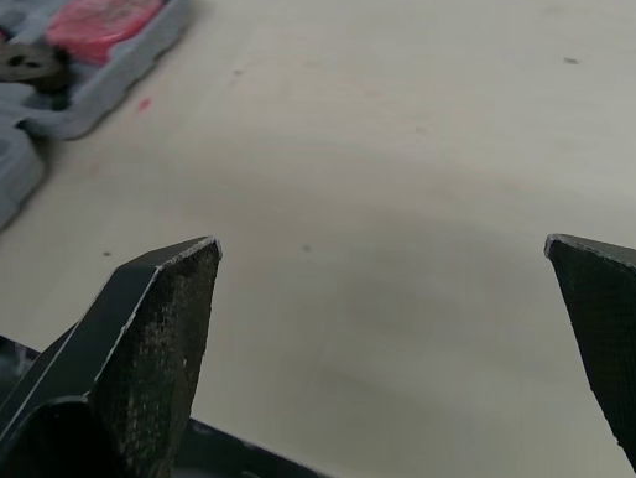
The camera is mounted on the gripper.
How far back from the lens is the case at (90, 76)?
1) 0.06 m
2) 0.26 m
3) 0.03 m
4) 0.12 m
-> 2)
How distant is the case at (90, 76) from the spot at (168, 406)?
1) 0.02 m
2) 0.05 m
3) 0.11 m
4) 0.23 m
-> 4)
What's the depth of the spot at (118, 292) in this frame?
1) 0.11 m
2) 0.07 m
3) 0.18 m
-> 2)
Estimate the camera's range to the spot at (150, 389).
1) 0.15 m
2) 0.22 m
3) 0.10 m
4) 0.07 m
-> 4)
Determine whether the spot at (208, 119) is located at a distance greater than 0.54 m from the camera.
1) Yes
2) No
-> 2)
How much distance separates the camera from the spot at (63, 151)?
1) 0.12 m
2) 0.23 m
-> 2)
